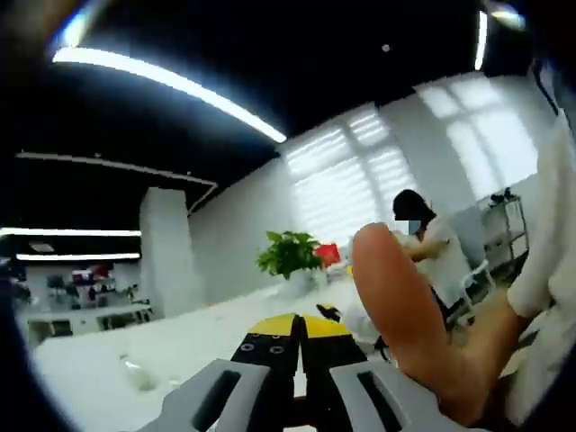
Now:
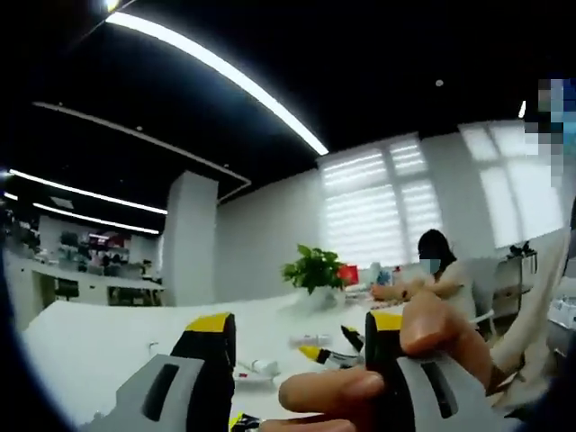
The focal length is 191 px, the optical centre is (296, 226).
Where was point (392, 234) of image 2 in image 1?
[366, 205]
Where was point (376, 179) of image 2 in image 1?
[340, 155]
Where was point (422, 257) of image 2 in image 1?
[399, 219]
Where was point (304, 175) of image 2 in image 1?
[268, 167]
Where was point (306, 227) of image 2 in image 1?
[279, 216]
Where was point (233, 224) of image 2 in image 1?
[208, 230]
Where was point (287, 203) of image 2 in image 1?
[256, 197]
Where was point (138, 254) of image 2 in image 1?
[123, 280]
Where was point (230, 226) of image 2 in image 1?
[205, 232]
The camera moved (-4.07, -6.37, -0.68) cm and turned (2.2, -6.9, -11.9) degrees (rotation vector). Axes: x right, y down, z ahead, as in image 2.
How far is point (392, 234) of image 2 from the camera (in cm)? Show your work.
In image 1: (366, 205)
Lens distortion: too large to triangulate
Estimated depth ≈ 213.1 cm
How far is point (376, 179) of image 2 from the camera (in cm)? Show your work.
In image 1: (340, 155)
Lens distortion: too large to triangulate
Estimated depth ≈ 235.6 cm
